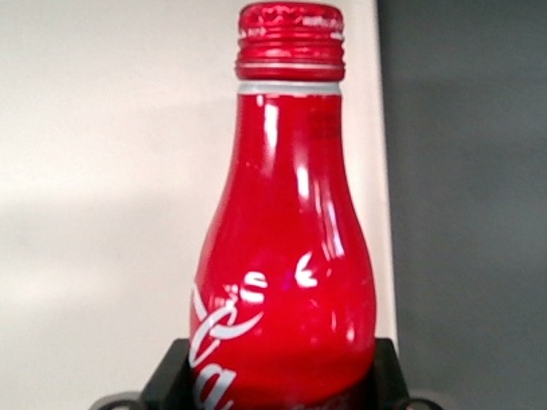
In camera coordinates, the surface at (x=235, y=203) has a depth of 12.7 centimetres.
In camera coordinates, the surface at (x=297, y=94) has a depth of 12.0 centimetres.
In camera coordinates, the surface at (x=85, y=363) has a depth of 28.8 centimetres.
In camera coordinates, the surface at (x=57, y=199) has a depth of 27.5 centimetres.
